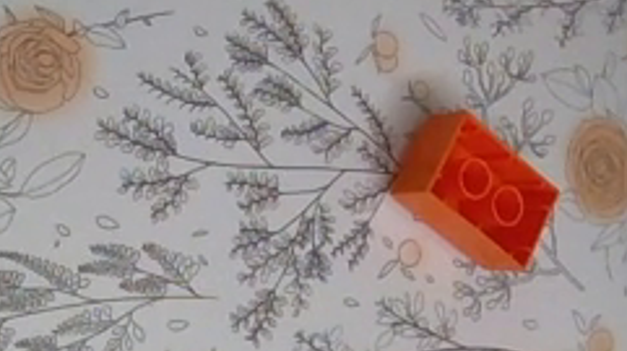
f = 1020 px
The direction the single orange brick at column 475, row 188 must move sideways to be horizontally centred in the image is left.
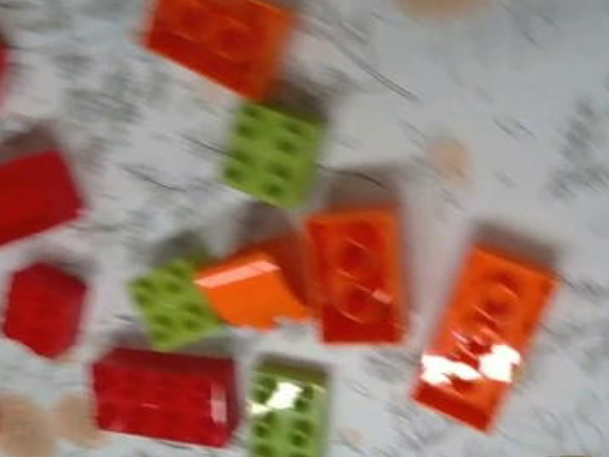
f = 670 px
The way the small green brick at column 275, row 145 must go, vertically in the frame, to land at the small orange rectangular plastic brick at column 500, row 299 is down.
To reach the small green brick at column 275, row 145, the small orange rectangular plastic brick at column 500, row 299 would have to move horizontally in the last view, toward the left.
